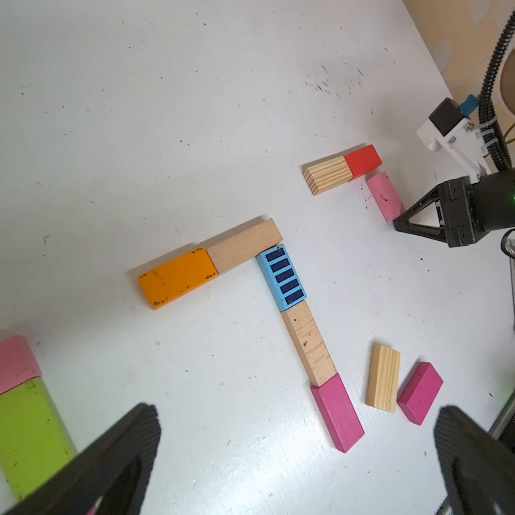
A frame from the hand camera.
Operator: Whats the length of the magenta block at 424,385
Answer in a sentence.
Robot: Along its longest axis, the magenta block at 424,385 measures 6.2 cm.
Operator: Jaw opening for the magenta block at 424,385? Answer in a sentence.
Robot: A gripper closing on the magenta block at 424,385 needs an opening of about 3.6 cm.
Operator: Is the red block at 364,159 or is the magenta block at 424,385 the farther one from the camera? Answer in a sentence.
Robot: Of the red block at 364,159 and the magenta block at 424,385, the more remote from the camera is the red block.
